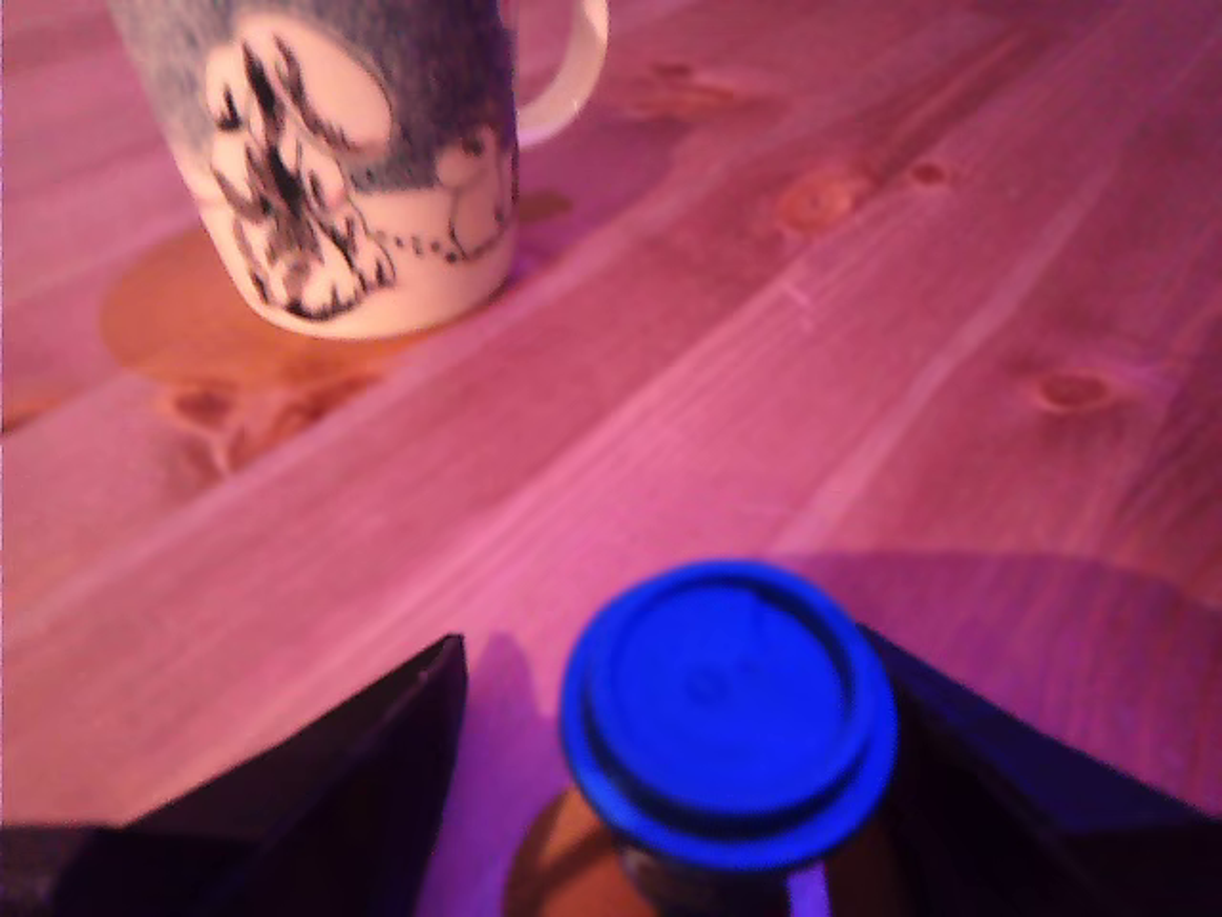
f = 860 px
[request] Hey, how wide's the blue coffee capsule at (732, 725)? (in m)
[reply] About 0.04m
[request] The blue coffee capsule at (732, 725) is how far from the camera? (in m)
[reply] About 0.09m
